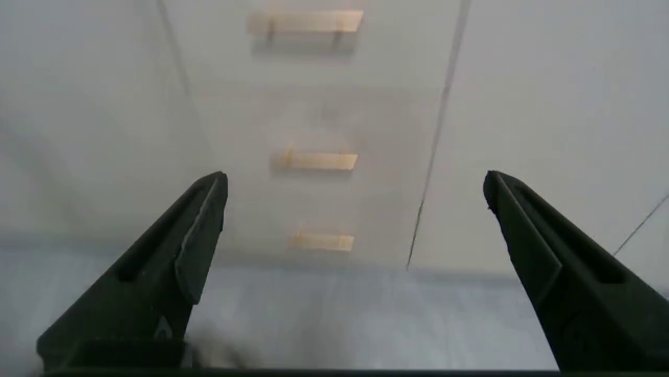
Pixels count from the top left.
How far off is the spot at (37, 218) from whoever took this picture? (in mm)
around 1011 mm
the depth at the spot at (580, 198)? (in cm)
around 63.4 cm
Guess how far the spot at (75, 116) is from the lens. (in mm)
around 629 mm
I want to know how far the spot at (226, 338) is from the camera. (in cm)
around 75.5 cm
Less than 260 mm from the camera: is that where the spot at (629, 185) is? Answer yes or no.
no
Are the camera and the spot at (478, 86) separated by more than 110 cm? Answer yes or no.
no
